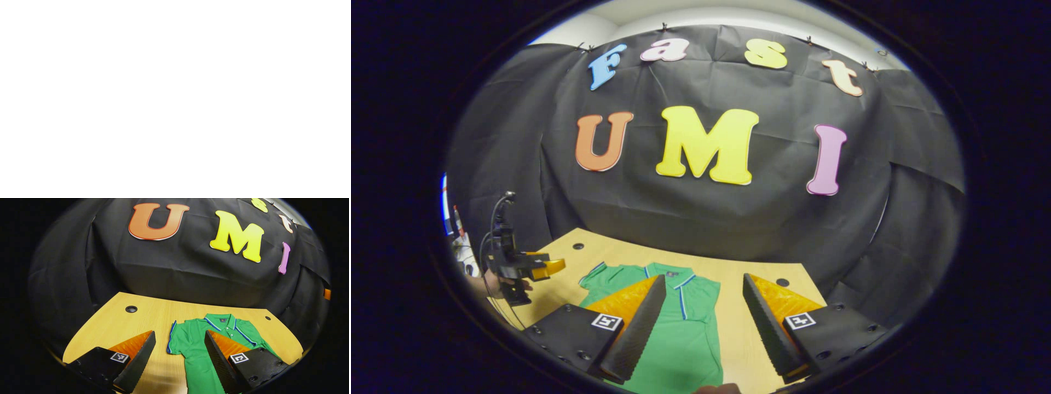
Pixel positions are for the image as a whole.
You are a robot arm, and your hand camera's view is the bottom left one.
Query: Which one is farther, camera-wise: the spot at [145, 223] or the spot at [217, 294]?
Result: spot at [217, 294]
Query: Which has the lower depth value, the spot at [245, 263] or the spot at [216, 225]?
Result: spot at [216, 225]
Query: Quick one: how much further out is the spot at [134, 293] than the spot at [156, 244] in centimetres? Digits only.
Result: 10.9
Query: Where along the depth axis is the spot at [218, 312], counting from the camera in centimetres? Digits only.
Result: 39.5
